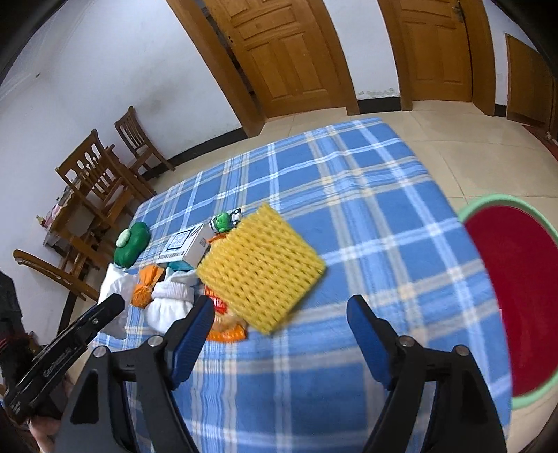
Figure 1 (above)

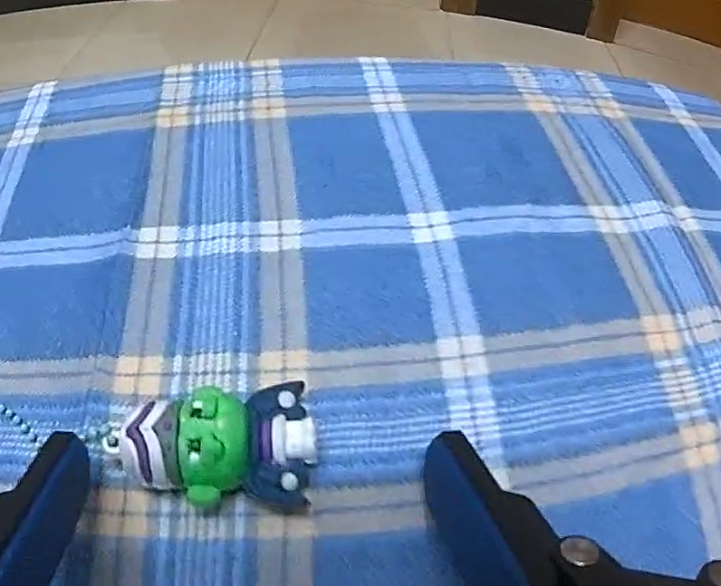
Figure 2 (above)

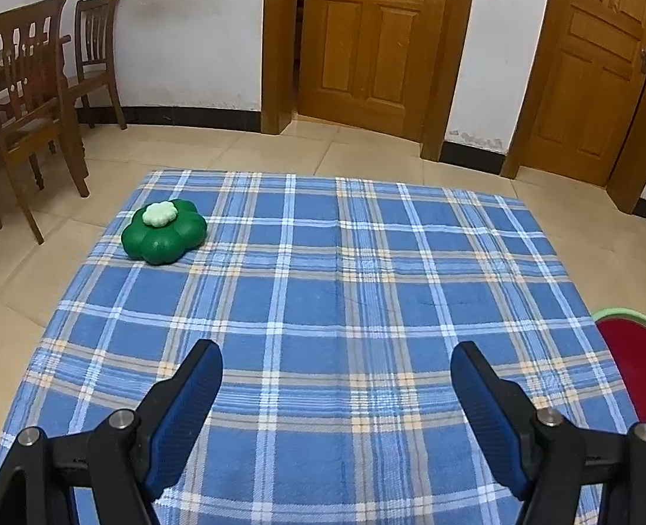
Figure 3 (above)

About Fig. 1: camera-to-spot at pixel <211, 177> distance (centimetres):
36.1
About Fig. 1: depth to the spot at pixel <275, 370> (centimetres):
14.6
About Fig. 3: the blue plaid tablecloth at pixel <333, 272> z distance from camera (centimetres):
35.5
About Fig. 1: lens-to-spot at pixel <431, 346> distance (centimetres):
10.9
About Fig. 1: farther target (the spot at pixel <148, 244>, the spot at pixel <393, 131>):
spot at pixel <148, 244>
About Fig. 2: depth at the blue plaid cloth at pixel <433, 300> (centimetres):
15.8
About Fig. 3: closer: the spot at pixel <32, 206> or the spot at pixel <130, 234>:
spot at pixel <130, 234>
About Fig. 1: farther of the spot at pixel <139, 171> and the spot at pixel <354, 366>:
spot at pixel <139, 171>
